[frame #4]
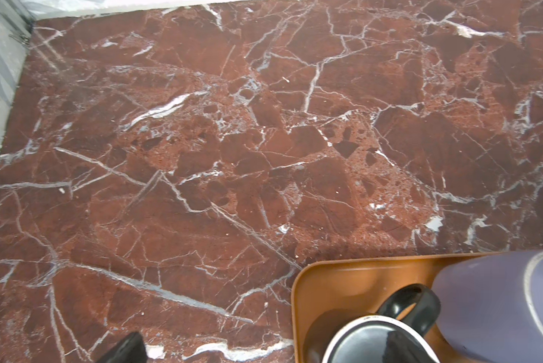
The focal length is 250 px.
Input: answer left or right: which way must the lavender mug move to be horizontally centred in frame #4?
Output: Left.
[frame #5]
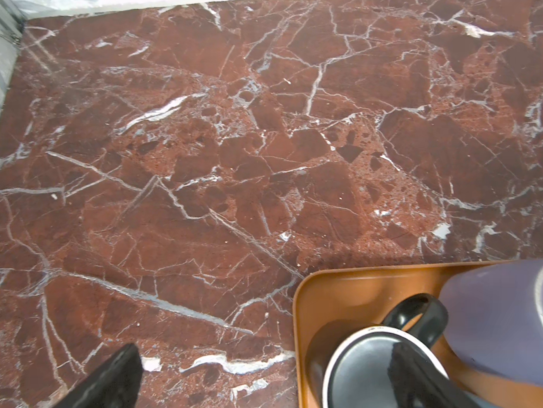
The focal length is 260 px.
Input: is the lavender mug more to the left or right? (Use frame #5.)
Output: Right.
